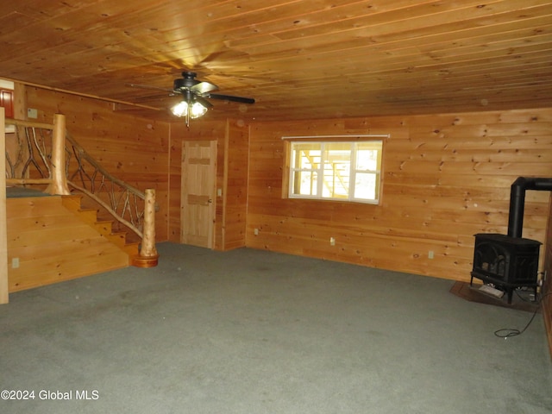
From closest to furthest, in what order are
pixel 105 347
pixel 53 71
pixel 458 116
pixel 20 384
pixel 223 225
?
pixel 20 384, pixel 105 347, pixel 53 71, pixel 458 116, pixel 223 225

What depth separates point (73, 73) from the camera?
13.3 ft

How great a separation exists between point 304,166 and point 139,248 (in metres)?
5.40

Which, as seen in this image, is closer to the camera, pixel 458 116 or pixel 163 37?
pixel 163 37

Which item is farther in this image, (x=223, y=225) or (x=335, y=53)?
(x=223, y=225)

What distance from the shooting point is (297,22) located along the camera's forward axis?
8.02ft

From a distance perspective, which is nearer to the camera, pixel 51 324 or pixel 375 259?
pixel 51 324

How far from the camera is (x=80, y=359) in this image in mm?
2799

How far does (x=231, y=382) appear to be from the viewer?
2555mm

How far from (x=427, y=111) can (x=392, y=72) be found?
2185 mm

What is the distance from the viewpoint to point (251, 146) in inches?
287

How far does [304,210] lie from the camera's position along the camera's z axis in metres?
6.75

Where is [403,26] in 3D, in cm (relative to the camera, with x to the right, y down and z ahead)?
(82, -116, 242)

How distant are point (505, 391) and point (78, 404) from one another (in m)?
2.75

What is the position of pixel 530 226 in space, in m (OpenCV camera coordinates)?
(3.35, 0.25, 4.96)

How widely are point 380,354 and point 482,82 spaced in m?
2.72

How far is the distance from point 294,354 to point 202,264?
3.18m

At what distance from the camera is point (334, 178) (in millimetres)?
10328

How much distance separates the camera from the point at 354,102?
487 centimetres

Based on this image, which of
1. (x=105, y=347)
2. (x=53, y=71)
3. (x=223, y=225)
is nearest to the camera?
(x=105, y=347)

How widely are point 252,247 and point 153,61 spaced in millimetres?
4518

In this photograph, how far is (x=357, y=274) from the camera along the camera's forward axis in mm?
5594

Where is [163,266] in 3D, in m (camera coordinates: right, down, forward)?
(-1.67, 0.89, 5.61)
